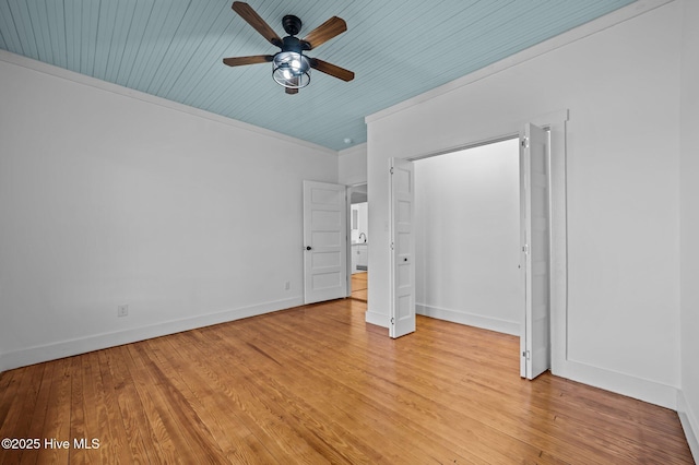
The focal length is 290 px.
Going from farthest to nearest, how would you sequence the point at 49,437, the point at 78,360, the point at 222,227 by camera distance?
1. the point at 222,227
2. the point at 78,360
3. the point at 49,437

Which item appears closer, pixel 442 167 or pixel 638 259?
pixel 638 259

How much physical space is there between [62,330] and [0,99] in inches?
91.3

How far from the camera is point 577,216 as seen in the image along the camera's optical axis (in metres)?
2.46

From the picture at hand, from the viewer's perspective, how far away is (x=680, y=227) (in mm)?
1996

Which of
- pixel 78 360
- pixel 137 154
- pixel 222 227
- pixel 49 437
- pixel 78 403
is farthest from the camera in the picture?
pixel 222 227

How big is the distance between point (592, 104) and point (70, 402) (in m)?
4.75

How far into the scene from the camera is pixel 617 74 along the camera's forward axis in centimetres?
227

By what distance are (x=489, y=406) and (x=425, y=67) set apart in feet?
10.2

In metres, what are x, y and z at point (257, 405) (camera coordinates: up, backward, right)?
(-1.28, -2.13, -0.68)

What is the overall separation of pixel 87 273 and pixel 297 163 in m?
3.29

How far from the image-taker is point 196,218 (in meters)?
4.01

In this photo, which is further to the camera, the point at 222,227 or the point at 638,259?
the point at 222,227

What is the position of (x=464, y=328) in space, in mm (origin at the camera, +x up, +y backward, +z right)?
(-1291, -3898, 1556)

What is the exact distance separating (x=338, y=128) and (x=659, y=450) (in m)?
4.62

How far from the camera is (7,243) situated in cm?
275

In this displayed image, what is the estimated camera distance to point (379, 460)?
1596 millimetres

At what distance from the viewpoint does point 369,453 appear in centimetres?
165

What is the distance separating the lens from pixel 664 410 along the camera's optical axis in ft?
6.57

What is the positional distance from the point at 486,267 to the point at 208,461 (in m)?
3.62

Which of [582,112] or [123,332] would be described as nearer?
[582,112]

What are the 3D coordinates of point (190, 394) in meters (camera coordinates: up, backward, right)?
(-1.28, -2.28, -1.26)

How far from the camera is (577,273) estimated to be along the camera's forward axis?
2.46m
